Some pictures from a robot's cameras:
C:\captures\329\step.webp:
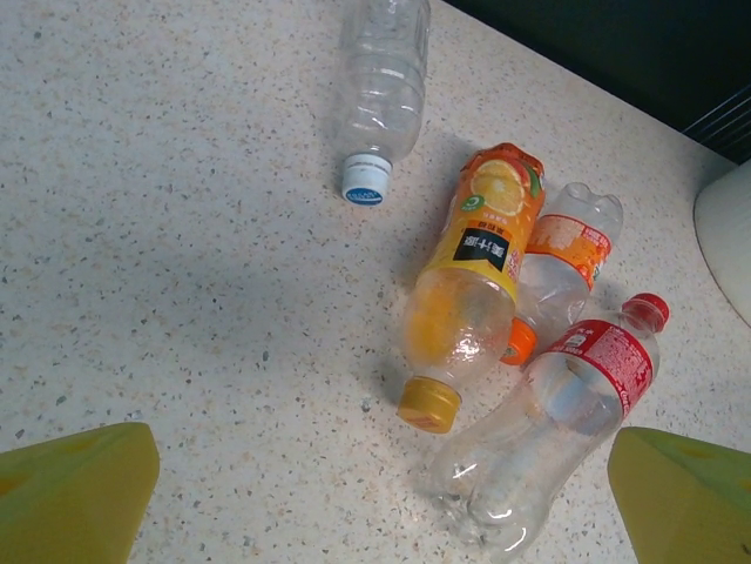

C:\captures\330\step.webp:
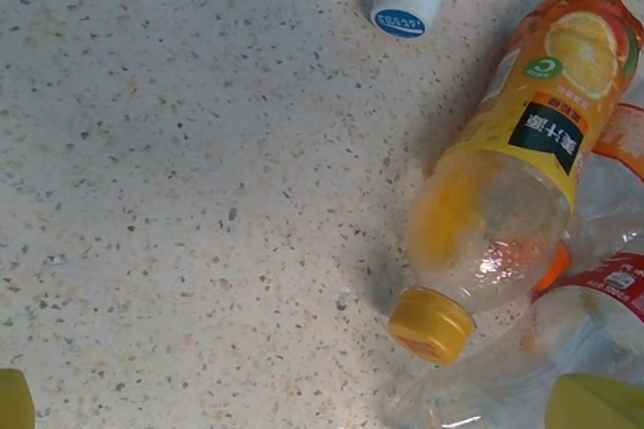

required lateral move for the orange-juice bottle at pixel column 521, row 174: Right.
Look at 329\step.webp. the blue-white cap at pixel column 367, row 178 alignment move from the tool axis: Left by 0.01 m; up by 0.00 m.
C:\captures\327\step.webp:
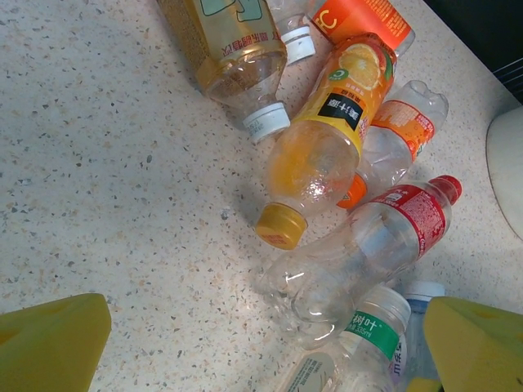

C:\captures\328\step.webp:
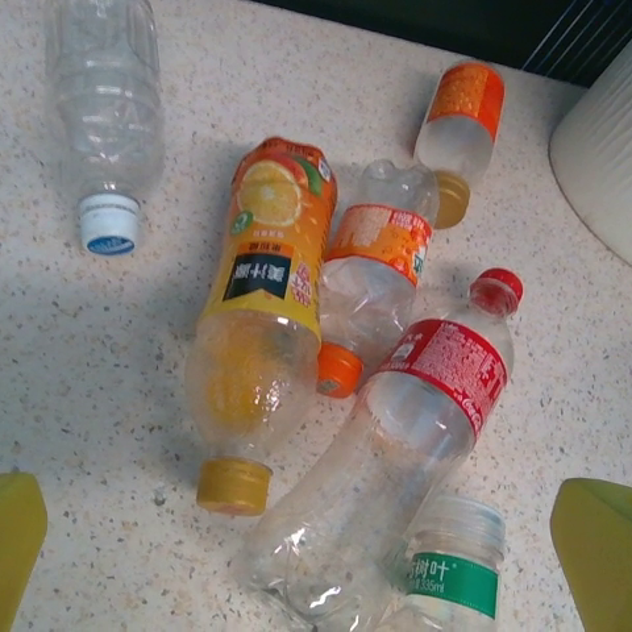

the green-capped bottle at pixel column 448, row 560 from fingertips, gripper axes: Right by 0.07 m; down by 0.12 m; forward by 0.08 m.
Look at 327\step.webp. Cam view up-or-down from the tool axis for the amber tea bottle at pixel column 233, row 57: Up.
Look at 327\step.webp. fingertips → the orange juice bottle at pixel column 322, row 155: 0.13 m.
